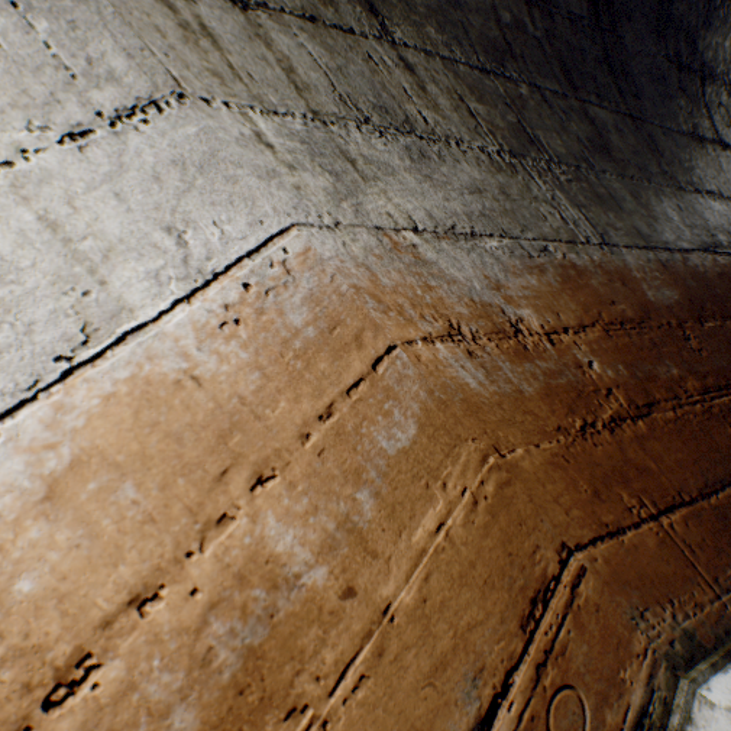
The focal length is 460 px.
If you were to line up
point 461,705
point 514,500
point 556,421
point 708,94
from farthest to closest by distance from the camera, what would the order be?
point 708,94
point 556,421
point 514,500
point 461,705

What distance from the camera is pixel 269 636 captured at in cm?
80

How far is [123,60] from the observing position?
87 centimetres

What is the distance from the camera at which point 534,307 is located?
1227mm

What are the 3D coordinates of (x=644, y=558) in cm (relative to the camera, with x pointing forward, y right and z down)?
(121, 73, 49)

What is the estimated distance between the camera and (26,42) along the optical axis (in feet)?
2.60

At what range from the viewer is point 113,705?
70cm

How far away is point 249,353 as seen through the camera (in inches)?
34.2

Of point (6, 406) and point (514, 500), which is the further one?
point (514, 500)

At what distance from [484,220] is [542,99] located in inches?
23.3

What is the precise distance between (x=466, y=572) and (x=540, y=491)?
0.27 metres

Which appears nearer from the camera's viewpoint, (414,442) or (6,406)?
(6,406)

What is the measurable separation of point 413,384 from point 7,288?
2.39ft

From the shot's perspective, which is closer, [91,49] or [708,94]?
[91,49]

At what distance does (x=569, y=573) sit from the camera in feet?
3.59

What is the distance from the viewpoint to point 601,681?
3.52ft

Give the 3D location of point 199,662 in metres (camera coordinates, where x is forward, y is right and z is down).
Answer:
(0.75, -0.25, 0.44)

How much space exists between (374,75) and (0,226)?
35.0 inches

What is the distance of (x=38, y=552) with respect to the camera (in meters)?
0.69

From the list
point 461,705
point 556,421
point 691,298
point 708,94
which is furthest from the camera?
point 708,94

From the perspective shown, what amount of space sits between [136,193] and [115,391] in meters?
0.36

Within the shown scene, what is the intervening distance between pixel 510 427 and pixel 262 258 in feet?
2.24

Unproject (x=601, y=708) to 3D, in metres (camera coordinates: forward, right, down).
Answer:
(1.06, 0.52, 0.74)
